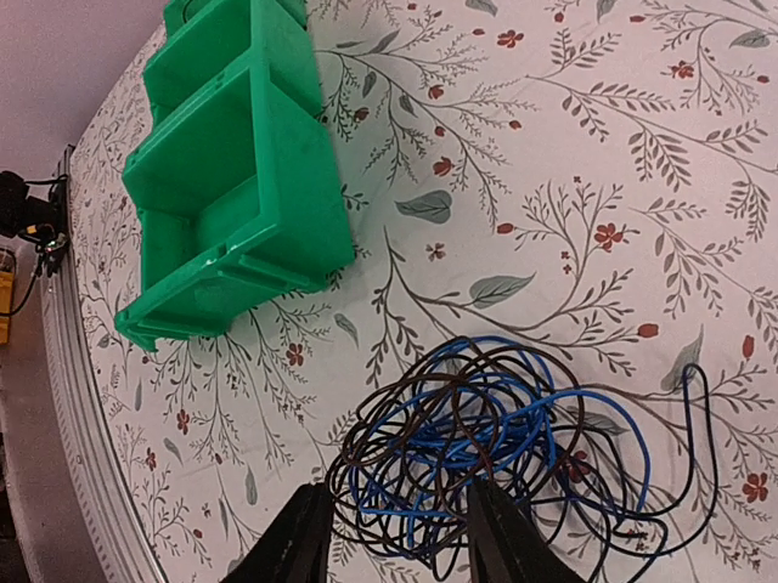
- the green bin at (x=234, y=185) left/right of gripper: Left.
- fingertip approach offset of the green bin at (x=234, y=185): 9.2 inches.
